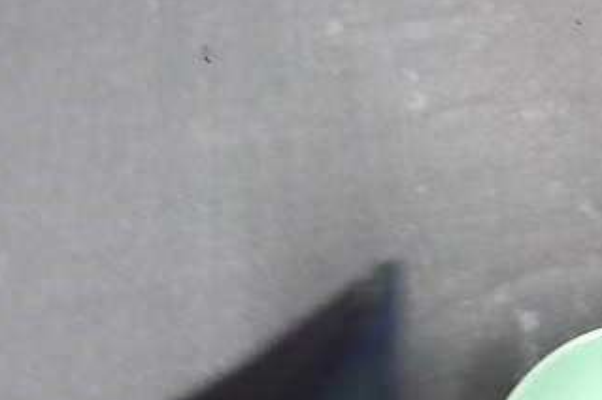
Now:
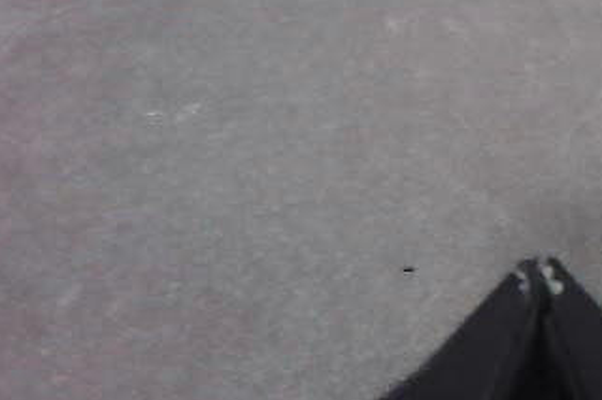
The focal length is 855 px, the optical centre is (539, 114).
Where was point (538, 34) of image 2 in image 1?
[340, 145]
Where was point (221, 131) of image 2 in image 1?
[36, 293]
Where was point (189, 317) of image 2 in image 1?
out of view
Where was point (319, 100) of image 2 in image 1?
[130, 246]
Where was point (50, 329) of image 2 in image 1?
out of view
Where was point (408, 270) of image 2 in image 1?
out of view
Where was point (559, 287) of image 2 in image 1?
on the gripper
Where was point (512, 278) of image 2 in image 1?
on the gripper
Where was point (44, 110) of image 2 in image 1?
out of view
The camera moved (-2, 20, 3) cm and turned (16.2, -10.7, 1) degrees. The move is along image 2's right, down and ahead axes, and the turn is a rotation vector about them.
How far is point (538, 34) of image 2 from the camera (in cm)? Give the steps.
In image 1: (340, 145)
Lens distortion: small
Without the rotation = (340, 145) rotated by (-16.2, 10.7, -1) degrees = (501, 395)
Disparity in y = 395 - 34 = 361 px
Pixels from centre = 395 - 114 = 281 px
Depth = (focal length * move down - pixels from centre * move ahead) / disparity = (855 * 20 - 281 * 3) / 361 = (17100 - 843) / 361 = 16257 / 361 = 45.0 cm
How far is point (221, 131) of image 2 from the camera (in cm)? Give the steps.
In image 1: (36, 293)
Lens distortion: small
Without the rotation = (36, 293) rotated by (-16.2, 10.7, -1) degrees = (199, 547)
Disparity in y = 547 - 131 = 416 px
Pixels from centre = 547 - 114 = 433 px
Depth = (focal length * move down - pixels from centre * move ahead) / disparity = (855 * 20 - 433 * 3) / 416 = (17100 - 1299) / 416 = 15801 / 416 = 38.0 cm
